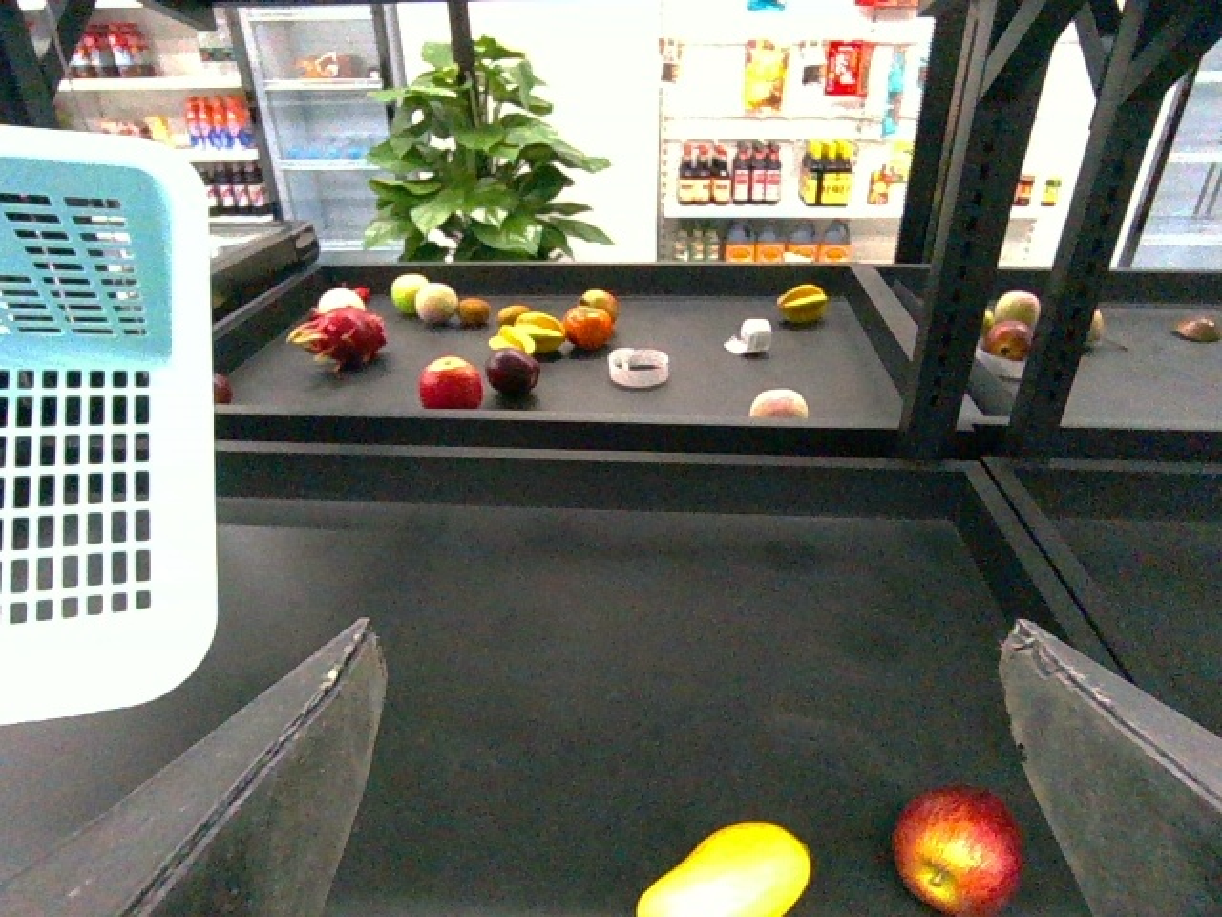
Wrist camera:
[request] To centre the red fruit at (346, 335), which direction would be counterproductive to pan, right or left?
[reply] Right.
[request] Would shoving the red fruit at (346, 335) rightward bring it closer to the middle of the picture?
[reply] Yes.
